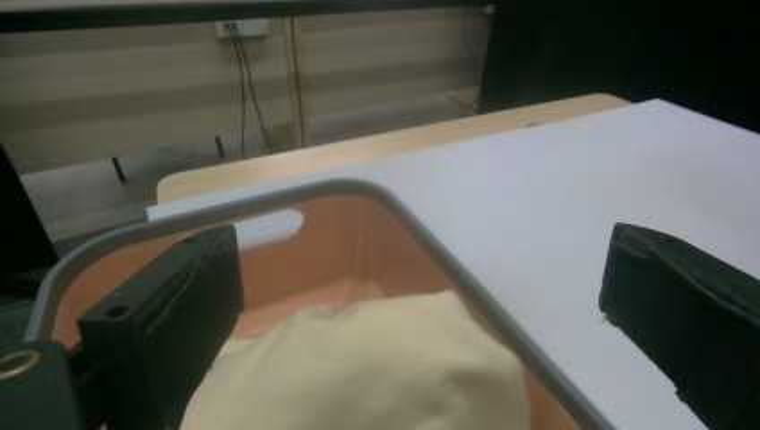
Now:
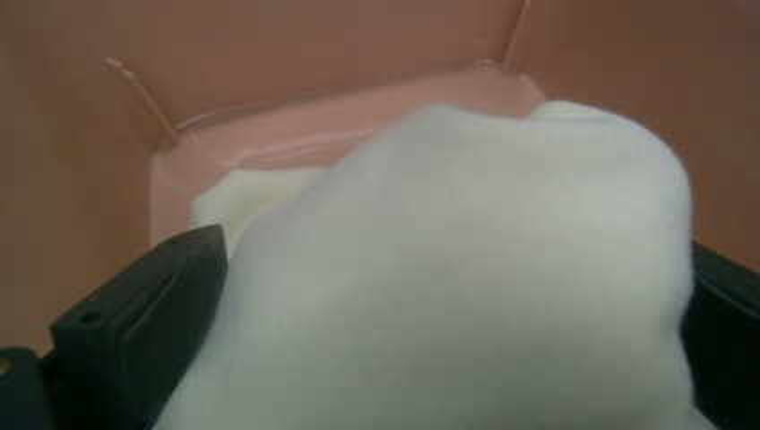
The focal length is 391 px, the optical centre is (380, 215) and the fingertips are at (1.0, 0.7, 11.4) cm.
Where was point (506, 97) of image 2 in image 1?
[360, 296]
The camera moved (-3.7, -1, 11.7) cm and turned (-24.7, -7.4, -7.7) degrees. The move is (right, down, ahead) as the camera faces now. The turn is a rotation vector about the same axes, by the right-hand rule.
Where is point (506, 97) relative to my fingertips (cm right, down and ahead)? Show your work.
Same point in image 1: (360, 296)
Lens distortion: small
Without the rotation = (360, 296) rotated by (24.7, 7.4, 7.7) degrees = (412, 125)
Parallax in x = 412 - 506 = -94 px
Pixels from centre = 412 - 380 = 32 px
Depth = (focal length * move right - pixels from centre * move ahead) / parallax = (391 * (-3.7) - 32 * 11.7) / (-94) = (-1446.7 - 374.4) / (-94) = -1821.1 / (-94) = 19.4 cm
Right of the camera = (x - centre x) * depth / focal length = (506 - 380) * 19.4 / 391 = 6.3 cm
Down from the camera = (y - centre y) * depth / focal length = (97 - 215) * 19.4 / 391 = -5.9 cm
From the fingertips = (right, down, depth) - fingertips = (6.3, -5.9, 19.4) - (1.0, 0.7, 11.4) = (5.3, -6.6, 8.0) cm
If I closed now, would that point be between the fingertips? no
